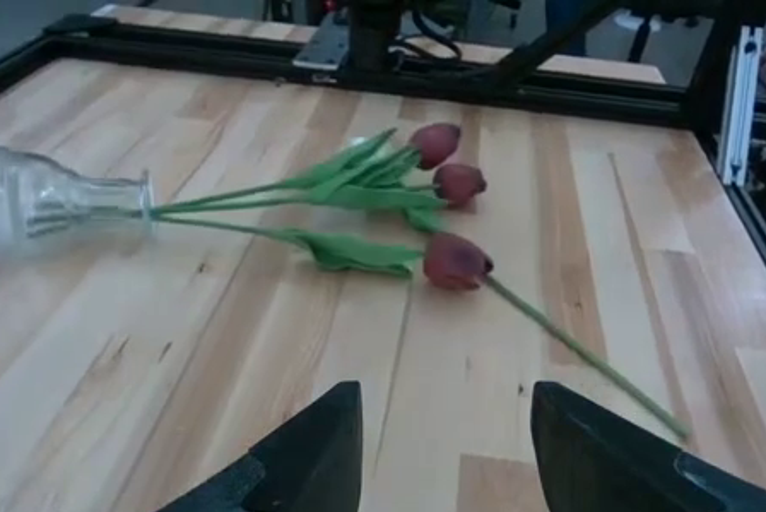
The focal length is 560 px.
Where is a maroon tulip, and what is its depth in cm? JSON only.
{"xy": [457, 264], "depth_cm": 37.7}
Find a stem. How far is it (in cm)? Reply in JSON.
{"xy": [496, 285], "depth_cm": 39.8}
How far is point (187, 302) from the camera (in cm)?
36.6
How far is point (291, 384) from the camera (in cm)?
32.4
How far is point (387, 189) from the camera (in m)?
0.44
